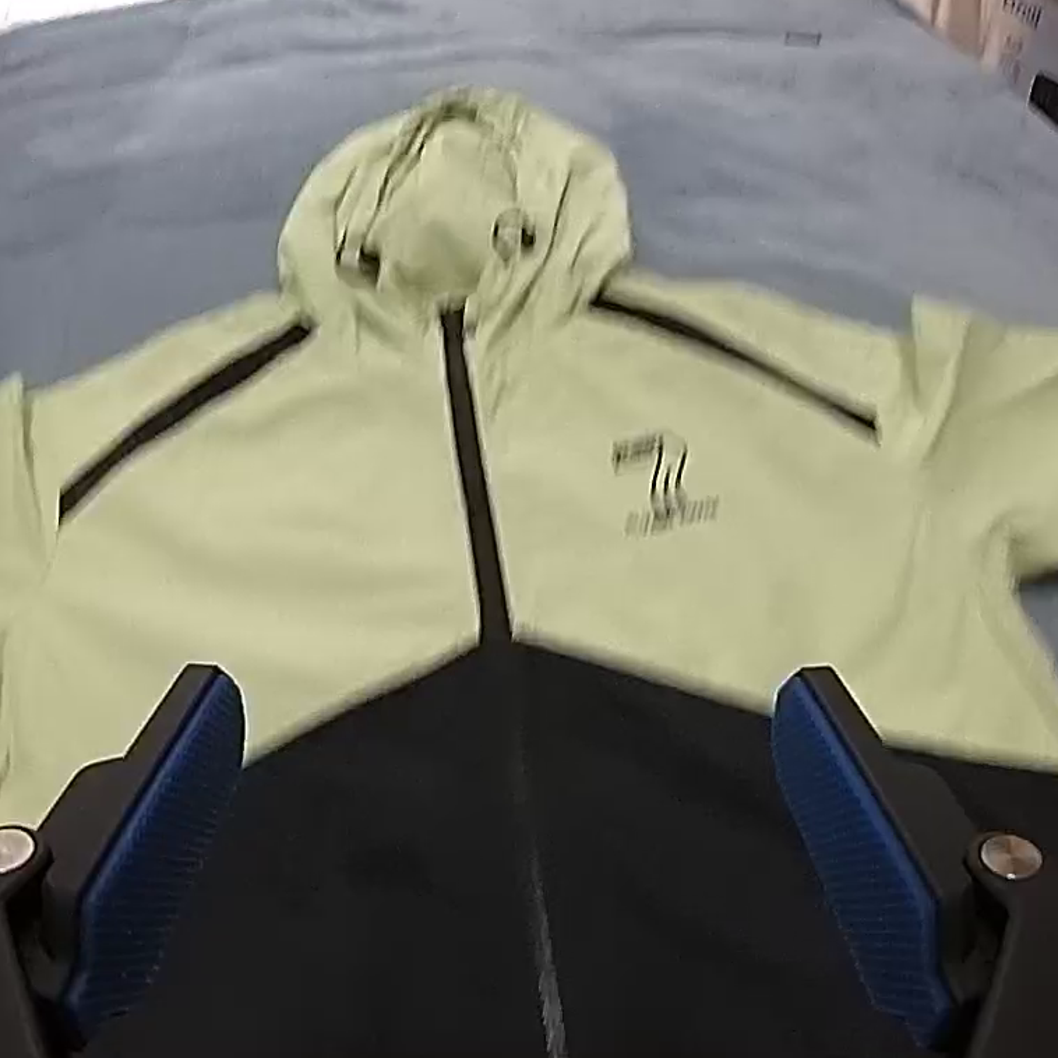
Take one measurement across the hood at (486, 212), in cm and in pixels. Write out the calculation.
Physical size ≈ 24.9 cm
Opposite edges: (288, 215), (627, 210)
Size in pixels = √((627 − 288)² + (215 − 210)²) = 339 px
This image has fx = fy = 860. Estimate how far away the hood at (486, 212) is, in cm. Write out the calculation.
Distance = focal length × physical size ÷ size in pixels = 860 × 24.9 ÷ 339 = 63.2 cm
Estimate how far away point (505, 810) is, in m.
0.33
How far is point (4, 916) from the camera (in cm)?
6.0
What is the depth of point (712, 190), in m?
0.66
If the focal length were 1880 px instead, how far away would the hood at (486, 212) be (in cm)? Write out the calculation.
Distance = focal length × physical size ÷ size in pixels = 1880 × 24.9 ÷ 339 = 138.1 cm
